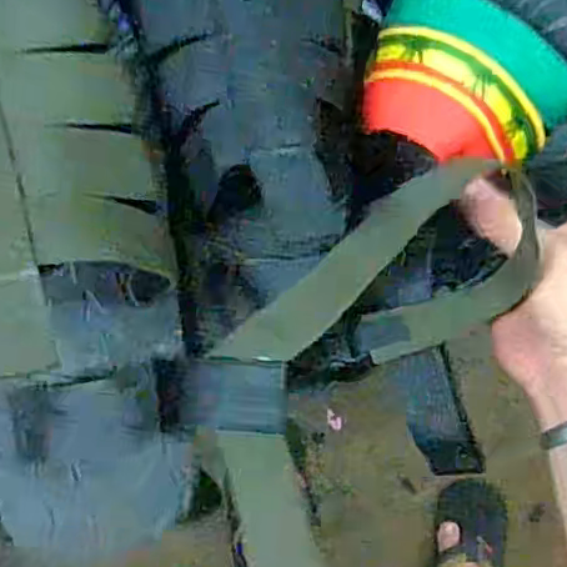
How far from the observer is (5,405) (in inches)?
12.71

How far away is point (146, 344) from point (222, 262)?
0.05m

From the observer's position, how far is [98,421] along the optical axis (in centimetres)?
33.8

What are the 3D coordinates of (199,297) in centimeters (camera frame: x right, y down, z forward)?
(-3.7, 0.7, 35.0)

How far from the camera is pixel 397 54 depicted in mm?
352

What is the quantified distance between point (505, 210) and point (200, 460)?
191mm

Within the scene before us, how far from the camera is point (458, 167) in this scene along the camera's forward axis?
0.35 m

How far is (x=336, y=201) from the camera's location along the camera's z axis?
0.36 metres

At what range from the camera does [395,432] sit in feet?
1.22

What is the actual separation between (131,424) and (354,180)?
150 mm

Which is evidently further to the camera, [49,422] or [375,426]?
[375,426]

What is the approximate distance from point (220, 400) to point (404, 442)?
9.3cm

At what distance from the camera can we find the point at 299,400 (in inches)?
14.34

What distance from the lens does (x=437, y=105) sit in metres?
0.36

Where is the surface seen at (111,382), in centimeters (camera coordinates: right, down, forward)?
(-7.4, 4.4, 33.8)

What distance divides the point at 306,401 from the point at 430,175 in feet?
0.40

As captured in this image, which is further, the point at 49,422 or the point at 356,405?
the point at 356,405

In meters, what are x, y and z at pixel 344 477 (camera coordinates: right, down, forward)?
(0.030, 0.095, 0.366)

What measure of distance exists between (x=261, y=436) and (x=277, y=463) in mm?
15

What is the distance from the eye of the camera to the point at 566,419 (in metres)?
0.38
